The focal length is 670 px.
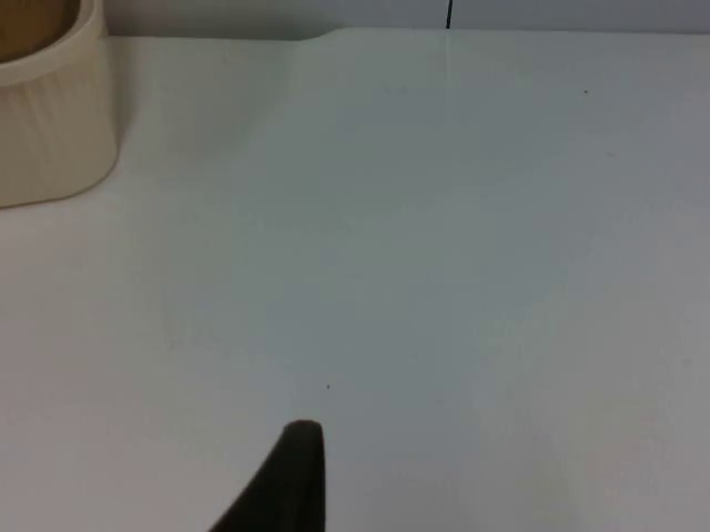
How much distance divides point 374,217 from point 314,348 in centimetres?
13.7

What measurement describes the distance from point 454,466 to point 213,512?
5.56 inches

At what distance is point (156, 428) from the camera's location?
16.36 inches

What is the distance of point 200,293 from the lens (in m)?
0.487

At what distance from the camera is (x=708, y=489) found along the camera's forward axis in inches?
15.59

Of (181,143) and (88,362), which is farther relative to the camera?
(181,143)

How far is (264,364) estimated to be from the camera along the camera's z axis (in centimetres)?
44.8

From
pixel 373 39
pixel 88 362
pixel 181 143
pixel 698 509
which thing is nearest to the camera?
pixel 698 509

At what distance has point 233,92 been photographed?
65.6 cm

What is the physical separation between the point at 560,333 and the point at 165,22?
54.4cm

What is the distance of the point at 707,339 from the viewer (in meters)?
0.468

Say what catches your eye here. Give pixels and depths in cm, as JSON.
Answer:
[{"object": "box", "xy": [50, 133], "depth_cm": 50.0}]

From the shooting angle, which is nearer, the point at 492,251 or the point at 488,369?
the point at 488,369

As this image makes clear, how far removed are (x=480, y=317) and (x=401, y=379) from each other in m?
0.079

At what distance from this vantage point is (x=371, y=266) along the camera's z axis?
19.98 inches

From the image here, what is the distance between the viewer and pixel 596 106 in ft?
2.127

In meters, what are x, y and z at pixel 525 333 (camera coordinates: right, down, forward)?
(0.119, 0.033, 0.469)

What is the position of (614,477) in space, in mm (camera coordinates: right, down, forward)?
(152, 113, 400)
